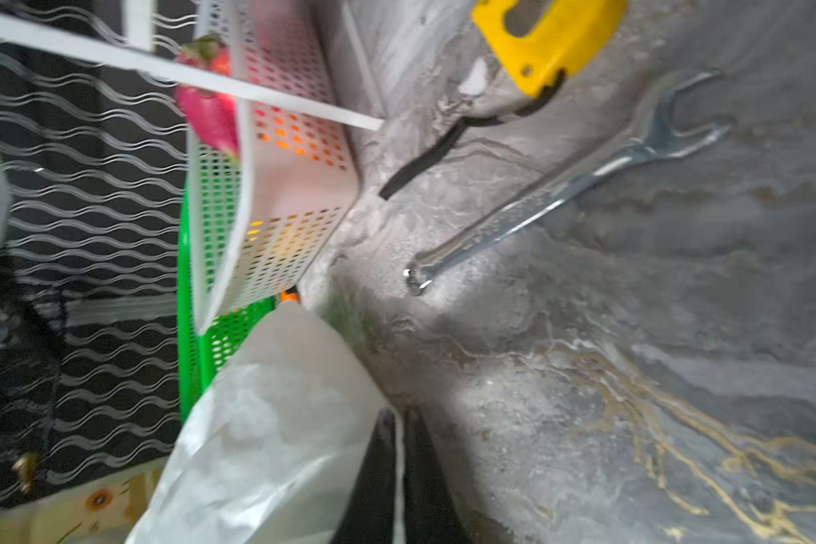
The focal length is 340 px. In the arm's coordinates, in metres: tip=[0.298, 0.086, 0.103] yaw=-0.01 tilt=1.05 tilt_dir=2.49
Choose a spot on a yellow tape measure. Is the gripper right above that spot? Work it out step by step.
Yellow tape measure: pixel (549, 11)
Where the gripper would land: (568, 364)
Gap right in the image: about 0.012 m (as if seen from straight overhead; perspective puts the point's pixel left of the landing spot)
Gap up in the image: about 0.137 m
Image right, in the arm's axes = (cos(yaw), sin(yaw)) = (cos(-0.01), sin(-0.01)) = (1.000, -0.010)
Image up, in the arm's axes = (-sin(yaw), cos(yaw)) = (0.010, 1.000)
Move = gap right * image right + gap up * image up = 0.012 * (1.000, -0.010) + 0.137 * (0.010, 1.000) = (0.013, 0.137) m
Target = tip + move = (0.298, 0.086) + (0.013, 0.137) = (0.311, 0.223) m
Distance to move = sqrt(0.013^2 + 0.137^2) = 0.138 m
Lined up (within 0.02 m)? 0.138 >= 0.02, so no
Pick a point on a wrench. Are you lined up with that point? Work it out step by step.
Wrench: pixel (649, 140)
Where the gripper would land: (568, 364)
Gap right in the image: about 0.035 m
Gap up in the image: about 0.085 m
Image right, in the arm's axes = (cos(yaw), sin(yaw)) = (cos(-0.01), sin(-0.01)) = (1.000, -0.010)
Image up, in the arm's axes = (-sin(yaw), cos(yaw)) = (0.010, 1.000)
Move = gap right * image right + gap up * image up = 0.035 * (1.000, -0.010) + 0.085 * (0.010, 1.000) = (0.036, 0.085) m
Target = tip + move = (0.298, 0.086) + (0.036, 0.085) = (0.334, 0.171) m
Distance to move = sqrt(0.036^2 + 0.085^2) = 0.092 m
Lined up (within 0.02 m)? 0.092 >= 0.02, so no
